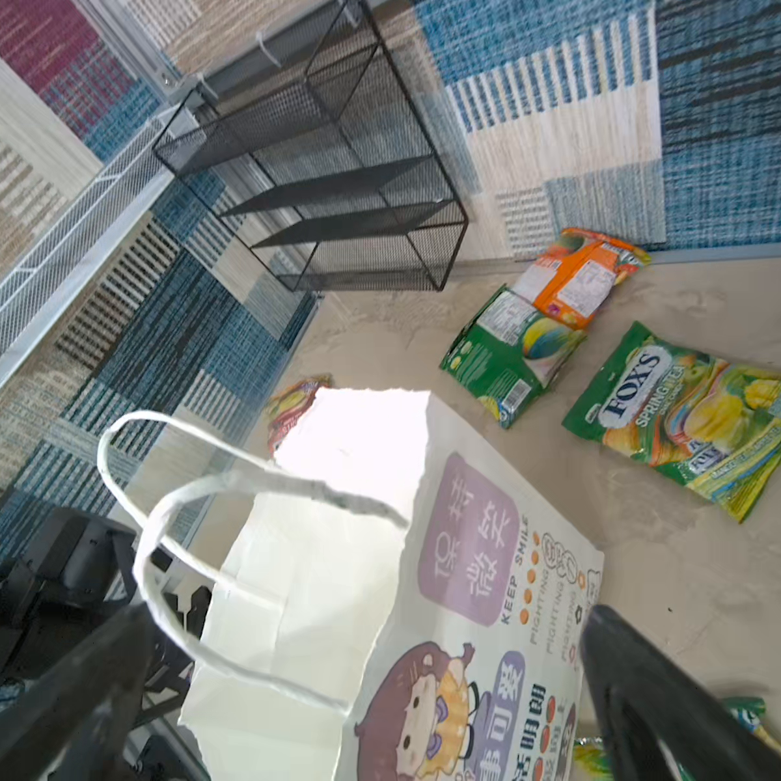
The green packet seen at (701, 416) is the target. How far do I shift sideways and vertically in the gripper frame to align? Shift 31 centimetres right and 12 centimetres down.
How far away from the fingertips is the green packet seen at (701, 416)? Looks like 43 centimetres.
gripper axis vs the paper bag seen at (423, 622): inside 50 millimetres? No
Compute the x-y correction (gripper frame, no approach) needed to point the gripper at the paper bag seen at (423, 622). Go 3 centimetres right and 11 centimetres down.
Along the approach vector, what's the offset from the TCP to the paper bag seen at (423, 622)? I'd say 8 centimetres.
